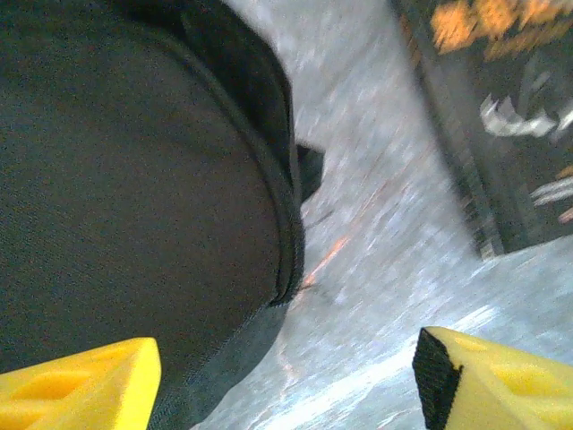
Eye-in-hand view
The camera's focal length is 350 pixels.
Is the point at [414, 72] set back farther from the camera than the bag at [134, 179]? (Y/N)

Y

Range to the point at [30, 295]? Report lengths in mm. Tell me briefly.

Looking through the camera, the point at [30, 295] is about 147mm away.

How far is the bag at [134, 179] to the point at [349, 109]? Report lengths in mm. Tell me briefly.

Measured in 3D, the distance from the bag at [134, 179] to the point at [349, 109] is 168mm.

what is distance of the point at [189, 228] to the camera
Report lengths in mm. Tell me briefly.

The point at [189, 228] lies at roughly 143mm from the camera.

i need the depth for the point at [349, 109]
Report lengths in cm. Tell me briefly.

The distance from the camera to the point at [349, 109] is 25.8cm.

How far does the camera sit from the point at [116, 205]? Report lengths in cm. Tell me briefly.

The estimated depth of the point at [116, 205] from the camera is 14.8cm.

